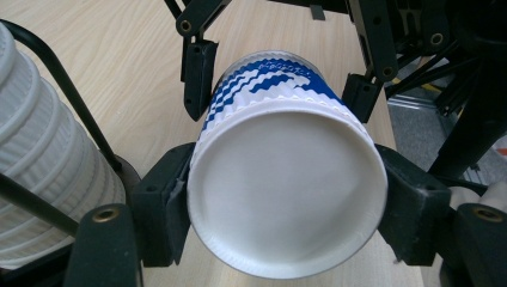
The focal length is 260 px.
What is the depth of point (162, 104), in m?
0.265
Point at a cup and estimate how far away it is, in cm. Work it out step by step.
Location: (287, 179)
Endpoints: (199, 139), (383, 202)
Size in pixels = √((383 − 199)² + (202 − 139)²) = 194 px
Real size ≈ 5.7 cm
Distance = focal length × real size ÷ size in pixels = 260 × 5.7 ÷ 194 = 7.6 cm
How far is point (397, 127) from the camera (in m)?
1.168
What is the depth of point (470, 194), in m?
0.311
